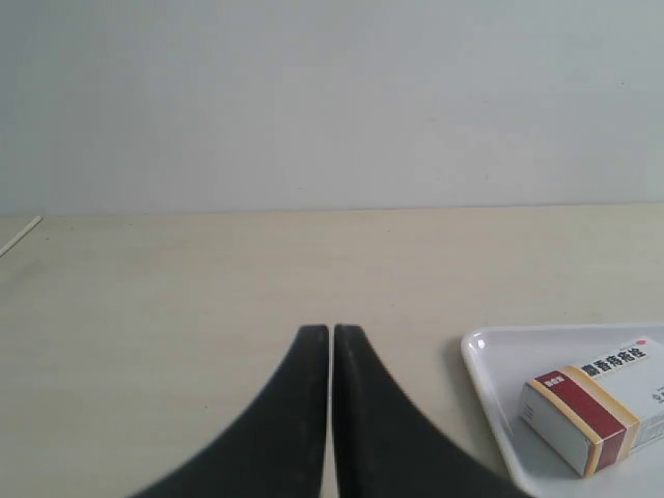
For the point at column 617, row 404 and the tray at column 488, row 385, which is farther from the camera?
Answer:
The tray at column 488, row 385, by depth.
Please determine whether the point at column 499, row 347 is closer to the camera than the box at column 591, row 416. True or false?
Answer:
false
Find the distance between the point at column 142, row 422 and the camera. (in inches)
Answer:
I'd estimate 14.4 in.
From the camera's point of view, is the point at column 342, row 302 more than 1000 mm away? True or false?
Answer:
false
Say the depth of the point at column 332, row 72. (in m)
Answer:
Roughly 0.566 m from the viewpoint.
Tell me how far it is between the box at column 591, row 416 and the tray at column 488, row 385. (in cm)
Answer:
Close to 8.3 cm.
